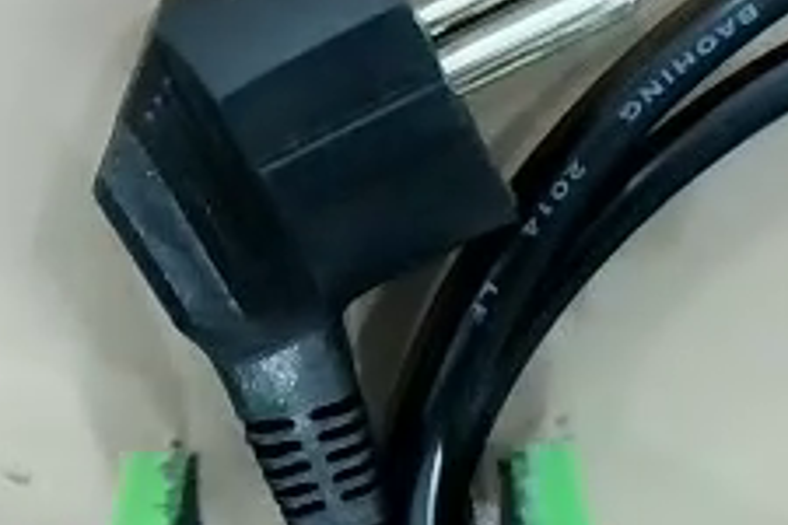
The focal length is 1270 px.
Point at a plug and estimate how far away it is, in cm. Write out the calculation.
Position in the image: (299, 159)
Opposite edges: (126, 90), (450, 247)
Apparent size = sqrt((450 - 126)^2 + (247 - 90)^2) = 360 px
Physical size: about 3.4 cm
Distance = focal length * physical size / apparent size = 1270 * 3.4 / 360 = 12.0 cm
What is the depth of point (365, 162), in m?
0.114
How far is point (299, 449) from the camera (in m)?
0.136
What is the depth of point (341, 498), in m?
0.140
